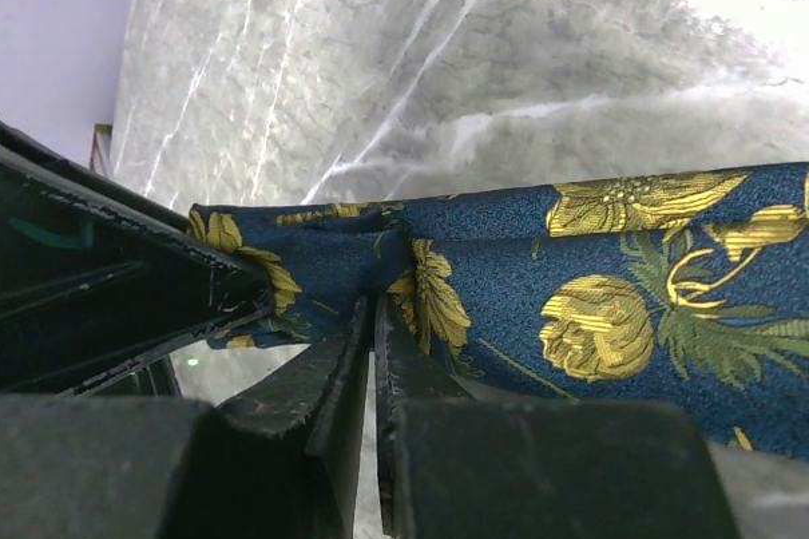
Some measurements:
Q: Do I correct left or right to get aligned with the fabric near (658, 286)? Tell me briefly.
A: In the photo, the fabric near (658, 286) is found to the right of the gripper.
